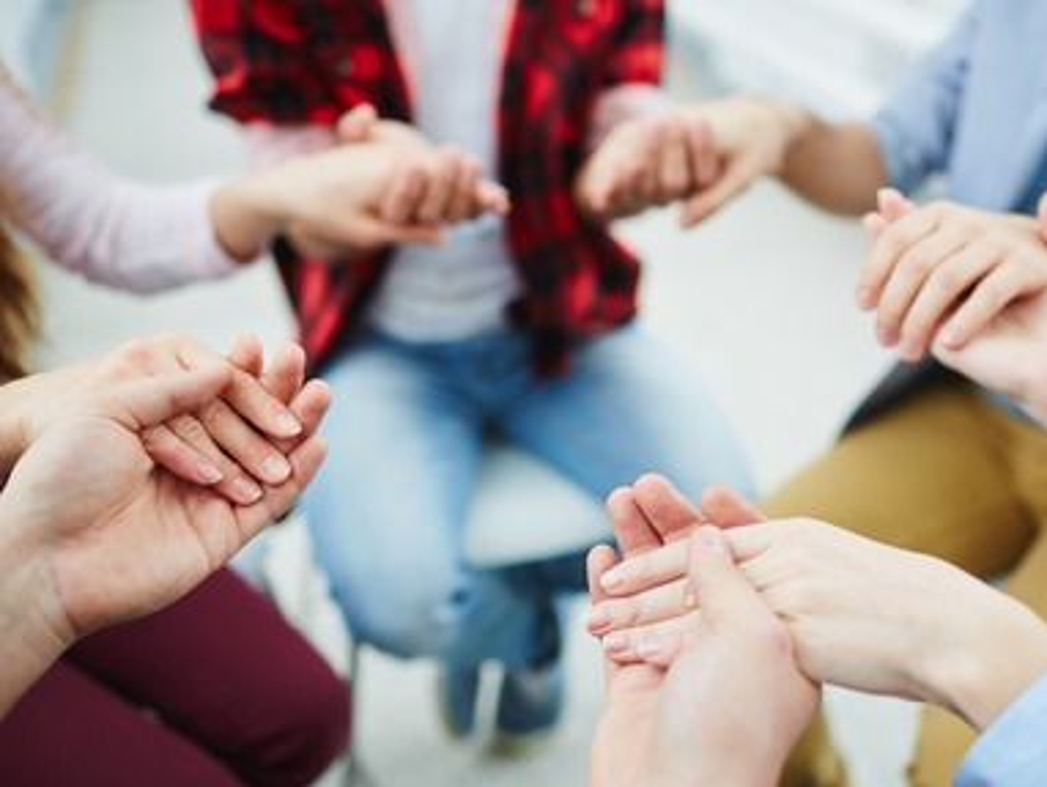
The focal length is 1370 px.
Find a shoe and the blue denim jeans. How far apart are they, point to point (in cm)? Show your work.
Shoe: at (530, 708), depth ≈ 163.8 cm
Blue denim jeans: at (439, 453), depth ≈ 140.6 cm
Difference across the image ≈ 32.2 cm
Depth difference = 163.8 − 140.6 = 23.2 cm
Total distance = √(difference across the image² + depth difference²) = √(32.2² + 23.2²) = 39.7 cm
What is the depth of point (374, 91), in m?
1.382
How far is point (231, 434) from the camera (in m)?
1.087
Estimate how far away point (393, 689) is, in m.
1.767
